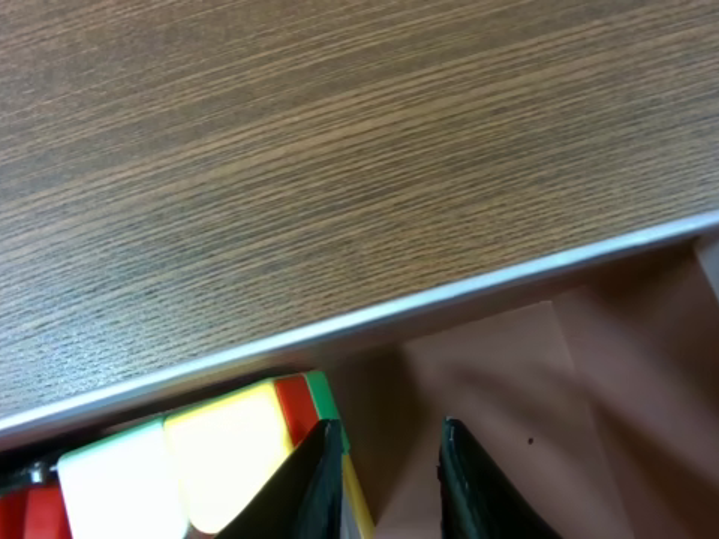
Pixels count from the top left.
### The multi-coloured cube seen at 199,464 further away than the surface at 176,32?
no

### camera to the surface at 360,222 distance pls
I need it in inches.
6.3

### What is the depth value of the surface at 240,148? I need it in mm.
170

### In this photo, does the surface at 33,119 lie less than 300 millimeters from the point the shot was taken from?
yes

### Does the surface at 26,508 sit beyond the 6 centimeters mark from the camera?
yes

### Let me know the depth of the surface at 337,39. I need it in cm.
17.3

